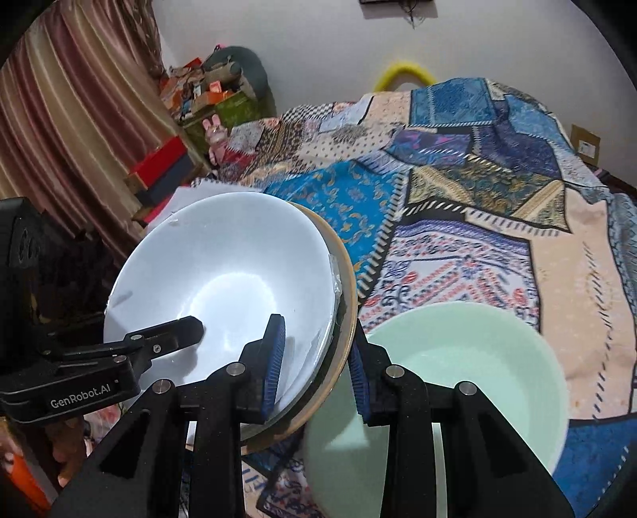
What's the depth to the mint green bowl seen at (x=470, y=371)?
[A] 0.139m [B] 0.068m
=> [A] 0.139m
Tell me which of pixel (x=247, y=332) and pixel (x=331, y=69) is more distant from the lens.
[A] pixel (x=247, y=332) [B] pixel (x=331, y=69)
=> [B] pixel (x=331, y=69)
Is pixel (x=330, y=81) less than 2m from the camera?
[A] No [B] Yes
=> [B] Yes
Tell which is farther away: pixel (x=391, y=393) or pixel (x=208, y=74).
[A] pixel (x=391, y=393) [B] pixel (x=208, y=74)
=> [B] pixel (x=208, y=74)
Distance of pixel (x=163, y=169) from the lens?
[A] 0.823m [B] 0.391m [C] 3.653m [D] 1.734m
=> [A] 0.823m
